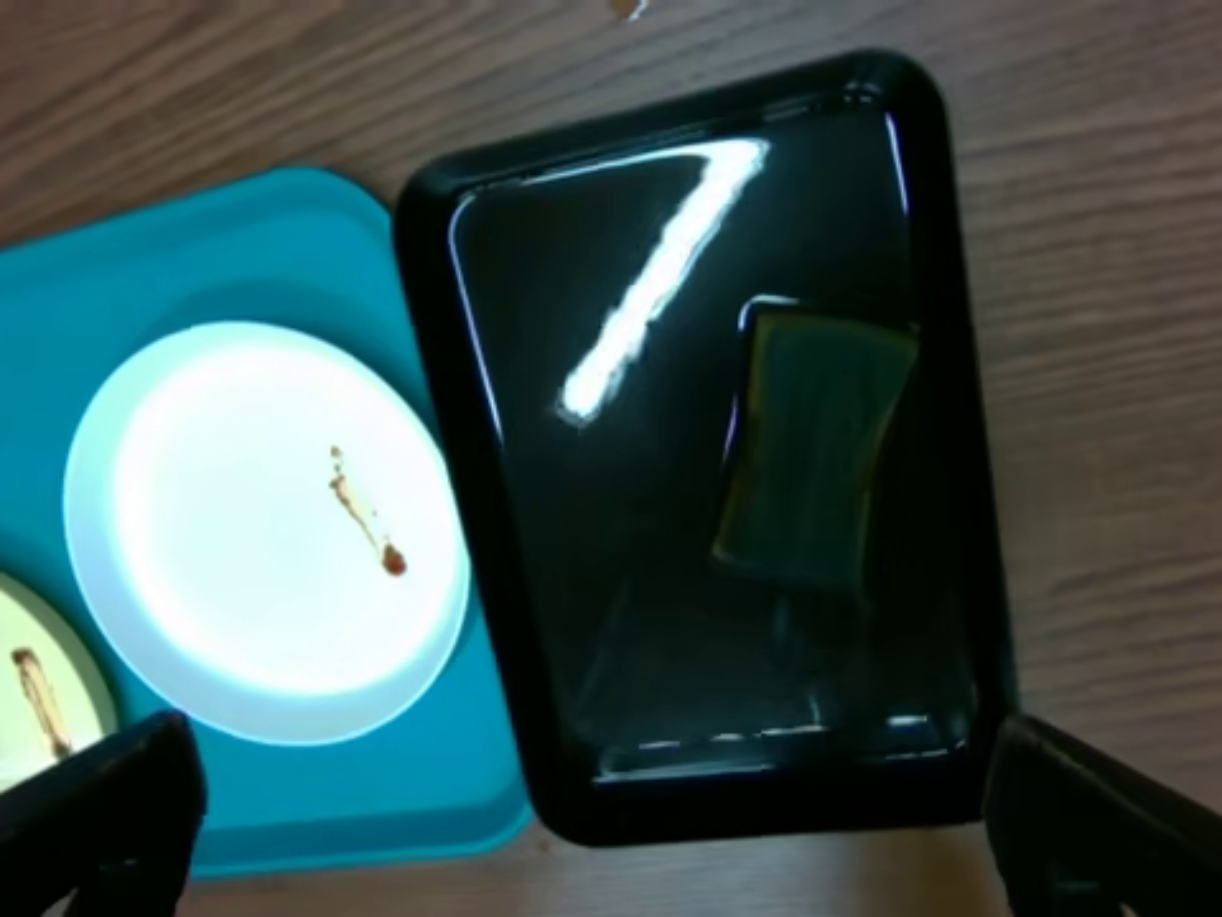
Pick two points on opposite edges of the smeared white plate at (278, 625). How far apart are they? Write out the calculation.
Actual span ≈ 19.0 cm
Edges: (208, 324), (318, 743)
Apparent span = √((318 − 208)² + (743 − 324)²) = 433 px
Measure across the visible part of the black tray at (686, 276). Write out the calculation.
Actual span ≈ 28.3 cm
Edges: (661, 104), (753, 834)
Apparent span = √((753 − 661)² + (834 − 104)²) = 736 px
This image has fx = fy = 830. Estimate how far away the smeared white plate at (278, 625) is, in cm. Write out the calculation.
Depth = focal length × actual span ÷ apparent span = 830 × 19.0 ÷ 433 = 36.4 cm
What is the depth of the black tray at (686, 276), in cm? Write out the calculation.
Depth = focal length × actual span ÷ apparent span = 830 × 28.3 ÷ 736 = 31.9 cm
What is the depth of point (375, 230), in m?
0.325
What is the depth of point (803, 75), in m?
0.272
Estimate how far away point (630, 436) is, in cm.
32.9
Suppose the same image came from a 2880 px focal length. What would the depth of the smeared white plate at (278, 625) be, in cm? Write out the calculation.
Depth = focal length × actual span ÷ apparent span = 2880 × 19.0 ÷ 433 = 126.4 cm
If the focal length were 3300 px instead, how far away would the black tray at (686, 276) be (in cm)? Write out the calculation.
Depth = focal length × actual span ÷ apparent span = 3300 × 28.3 ÷ 736 = 126.9 cm
